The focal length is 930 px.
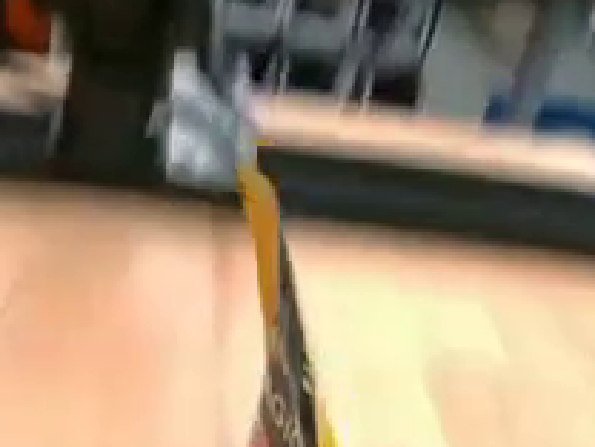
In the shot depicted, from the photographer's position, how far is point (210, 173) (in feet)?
1.669

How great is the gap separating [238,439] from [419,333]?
0.418 feet

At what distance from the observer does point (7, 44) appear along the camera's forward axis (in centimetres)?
250.0

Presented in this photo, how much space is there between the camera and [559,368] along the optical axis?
17.34 inches

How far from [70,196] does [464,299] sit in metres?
0.214

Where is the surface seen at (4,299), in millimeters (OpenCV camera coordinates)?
(-129, 33, 395)

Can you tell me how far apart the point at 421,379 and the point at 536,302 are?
11.1cm

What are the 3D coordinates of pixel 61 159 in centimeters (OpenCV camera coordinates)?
(-12.8, -3.4, 49.4)

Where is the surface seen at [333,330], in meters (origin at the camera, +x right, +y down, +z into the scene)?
(0.016, 0.050, 0.430)

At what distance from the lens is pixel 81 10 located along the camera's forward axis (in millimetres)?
464

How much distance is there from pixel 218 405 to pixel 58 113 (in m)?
0.236

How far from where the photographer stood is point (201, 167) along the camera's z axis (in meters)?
0.510

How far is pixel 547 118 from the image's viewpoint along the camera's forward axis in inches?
113.84

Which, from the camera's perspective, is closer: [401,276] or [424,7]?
[401,276]

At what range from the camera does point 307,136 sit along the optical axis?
599mm

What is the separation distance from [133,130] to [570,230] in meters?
0.253

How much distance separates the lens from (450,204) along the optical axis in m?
0.538

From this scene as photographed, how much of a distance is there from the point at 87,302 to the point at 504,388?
191 millimetres

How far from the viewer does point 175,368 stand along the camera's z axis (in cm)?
37.8
